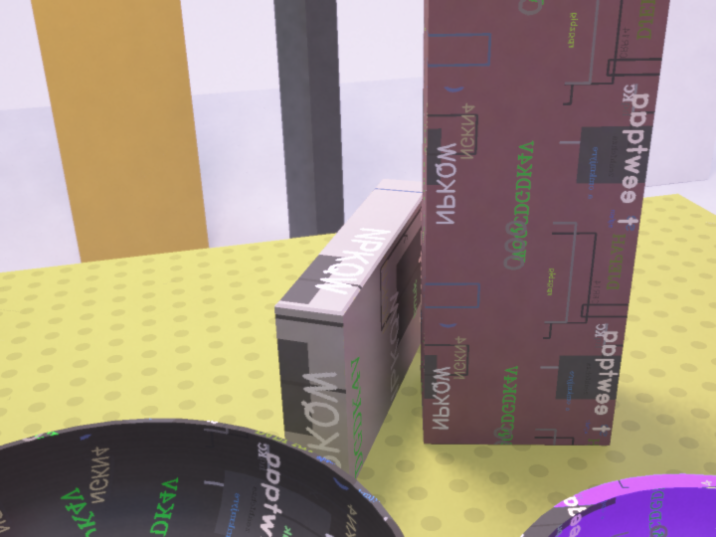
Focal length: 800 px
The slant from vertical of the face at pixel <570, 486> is 90 degrees.
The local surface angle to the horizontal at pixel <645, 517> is 79 degrees.
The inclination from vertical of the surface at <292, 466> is 3 degrees.
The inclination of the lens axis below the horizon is 26 degrees.
